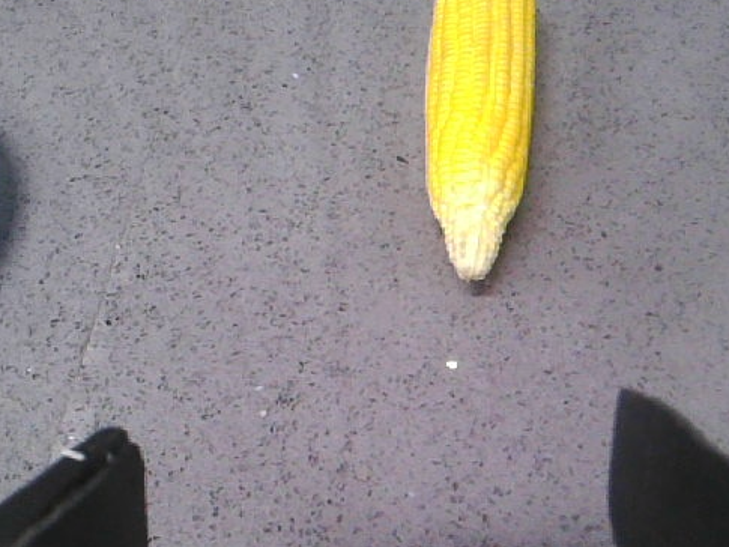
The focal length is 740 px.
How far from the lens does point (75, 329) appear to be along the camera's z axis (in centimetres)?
30.5

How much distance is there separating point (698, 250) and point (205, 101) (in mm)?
245

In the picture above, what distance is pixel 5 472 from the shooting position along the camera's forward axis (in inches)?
10.72

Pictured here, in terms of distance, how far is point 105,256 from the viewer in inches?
12.80

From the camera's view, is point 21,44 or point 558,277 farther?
point 21,44

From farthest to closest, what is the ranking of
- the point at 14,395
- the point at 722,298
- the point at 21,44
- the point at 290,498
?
the point at 21,44 > the point at 722,298 > the point at 14,395 > the point at 290,498

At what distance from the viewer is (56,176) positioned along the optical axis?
35.1 centimetres

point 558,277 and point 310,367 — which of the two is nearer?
point 310,367

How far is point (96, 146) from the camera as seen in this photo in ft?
1.186

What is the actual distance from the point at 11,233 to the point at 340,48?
18.9 centimetres

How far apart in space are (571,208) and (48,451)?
0.239m

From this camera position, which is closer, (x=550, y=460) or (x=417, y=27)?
(x=550, y=460)

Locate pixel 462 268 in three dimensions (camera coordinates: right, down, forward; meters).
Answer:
(0.038, -0.002, 0.291)

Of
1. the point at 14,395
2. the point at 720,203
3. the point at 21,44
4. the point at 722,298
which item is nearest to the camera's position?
the point at 14,395

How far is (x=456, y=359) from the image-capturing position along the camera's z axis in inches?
11.60

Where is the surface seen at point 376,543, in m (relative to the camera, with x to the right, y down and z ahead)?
(0.004, 0.093, 0.256)

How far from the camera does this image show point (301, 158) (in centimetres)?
35.5

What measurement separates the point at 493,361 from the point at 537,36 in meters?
0.200

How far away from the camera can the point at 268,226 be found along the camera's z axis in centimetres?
33.3

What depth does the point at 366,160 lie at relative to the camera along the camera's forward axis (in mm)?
354

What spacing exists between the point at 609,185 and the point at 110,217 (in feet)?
0.752

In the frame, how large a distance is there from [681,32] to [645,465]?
363mm

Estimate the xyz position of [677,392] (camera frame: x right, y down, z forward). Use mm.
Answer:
(120, 46, 286)
